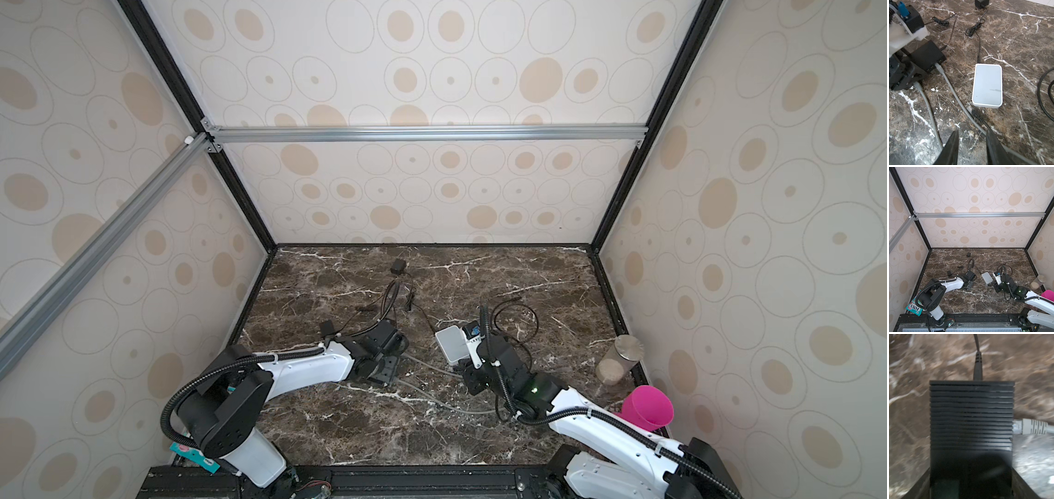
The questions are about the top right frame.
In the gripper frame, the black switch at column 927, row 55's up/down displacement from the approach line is 31 mm up.
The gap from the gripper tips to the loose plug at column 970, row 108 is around 122 mm.
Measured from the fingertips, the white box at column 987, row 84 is 144 mm away.
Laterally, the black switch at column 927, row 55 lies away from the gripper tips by 126 mm to the left.
